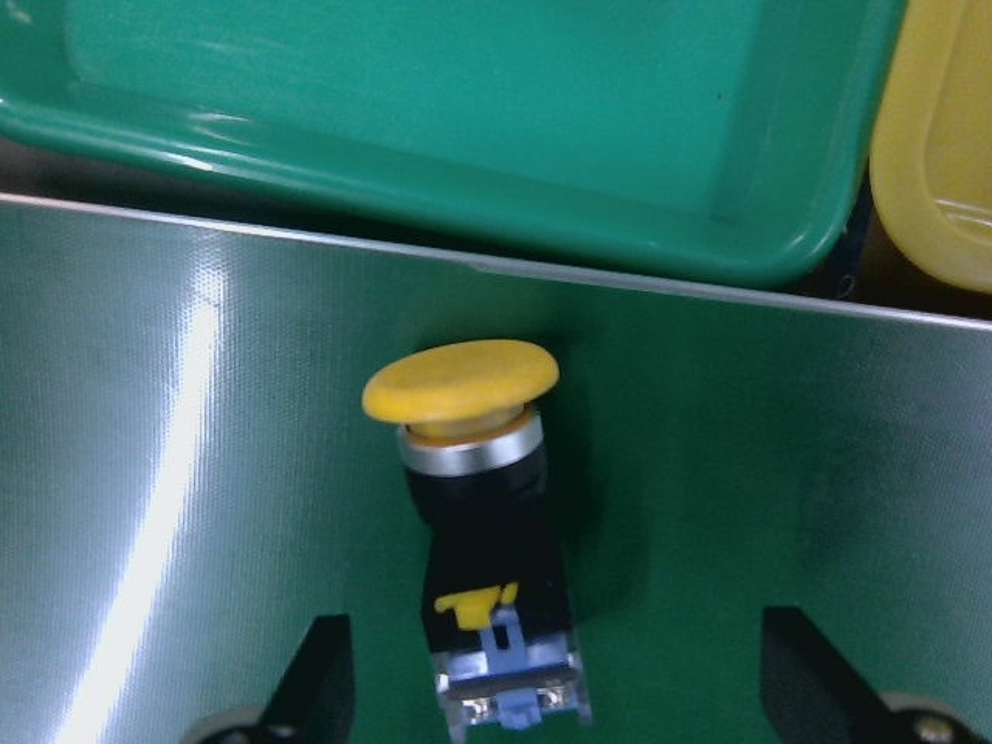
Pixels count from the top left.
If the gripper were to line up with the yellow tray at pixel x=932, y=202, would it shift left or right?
Right
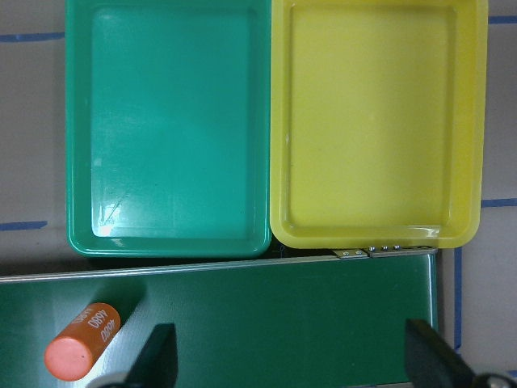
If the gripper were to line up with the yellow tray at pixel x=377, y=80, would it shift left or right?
Right
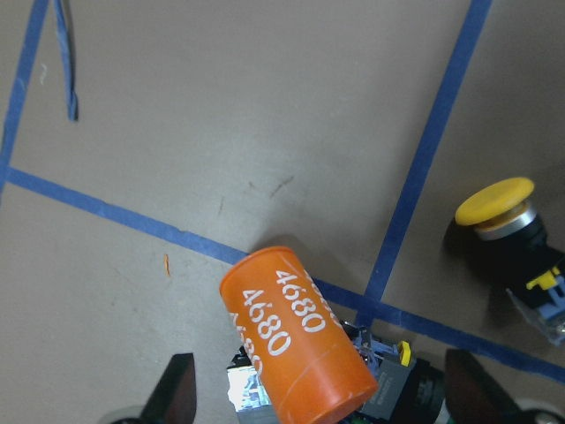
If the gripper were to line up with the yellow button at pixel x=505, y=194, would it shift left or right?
Right
